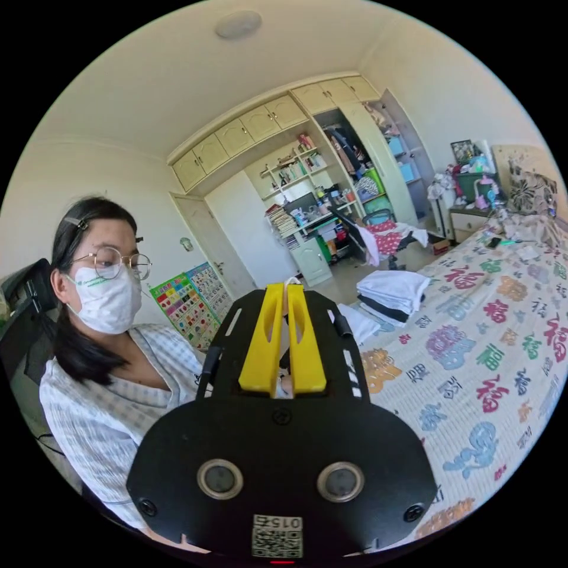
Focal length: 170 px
Need depth of the point at (225, 257) from the camera. [metres] Reply in plain English.

Roughly 2.23 m.

Need the farther of the point at (158, 256) and the point at (188, 278) from the camera. Reply in plain English.

The point at (188, 278) is further.

Check if the point at (307, 244) is closer to camera than the point at (171, 217). Write 1 for yes and 0 for no.

0

Estimate the distance from the camera to the point at (192, 211). [metres] Reply in plain English.

Estimated at 1.87 m.

Kindly provide the distance between the point at (240, 208) and the point at (225, 257). [metres] Reply in plain English.

Roughly 0.82 m in a straight line.

What is the distance between the point at (192, 211) and the point at (171, 217), measured point to point? [metres] Reply in plain English.

I'd say 0.49 m.

distance from camera to the point at (240, 208)? [metres] Reply in plain English.

2.36 m.

